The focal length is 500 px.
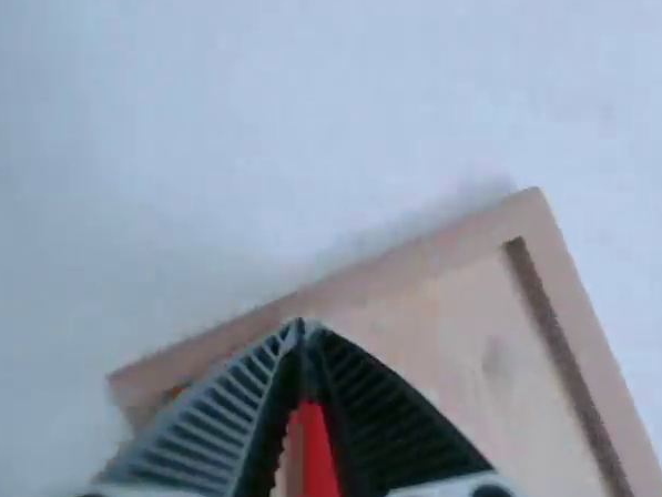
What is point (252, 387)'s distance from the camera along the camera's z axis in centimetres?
10.2

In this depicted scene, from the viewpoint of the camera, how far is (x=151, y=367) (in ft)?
0.443

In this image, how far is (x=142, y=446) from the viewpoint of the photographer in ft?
0.282

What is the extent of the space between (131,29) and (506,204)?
0.109 meters

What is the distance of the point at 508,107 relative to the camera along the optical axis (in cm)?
13.5

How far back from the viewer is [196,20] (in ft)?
0.436

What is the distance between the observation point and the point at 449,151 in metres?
0.135

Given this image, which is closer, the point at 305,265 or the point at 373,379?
the point at 373,379

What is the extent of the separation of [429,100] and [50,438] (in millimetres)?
138

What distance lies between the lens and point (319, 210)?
13.4 cm

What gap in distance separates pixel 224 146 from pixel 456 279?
71 millimetres

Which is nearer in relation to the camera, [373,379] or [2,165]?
[373,379]

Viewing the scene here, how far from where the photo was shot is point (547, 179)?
0.442ft

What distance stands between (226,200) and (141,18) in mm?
53

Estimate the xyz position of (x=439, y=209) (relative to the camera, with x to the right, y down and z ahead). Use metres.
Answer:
(0.029, -0.011, 0.135)

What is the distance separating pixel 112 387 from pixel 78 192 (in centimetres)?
5.4

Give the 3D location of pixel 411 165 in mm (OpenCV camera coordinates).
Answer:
(22, -22, 134)

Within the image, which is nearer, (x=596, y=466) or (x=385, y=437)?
(x=385, y=437)

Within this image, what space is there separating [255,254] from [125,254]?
3.5 cm

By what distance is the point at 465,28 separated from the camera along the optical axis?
5.26 inches

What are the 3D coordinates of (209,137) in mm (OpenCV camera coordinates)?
(-33, -30, 136)
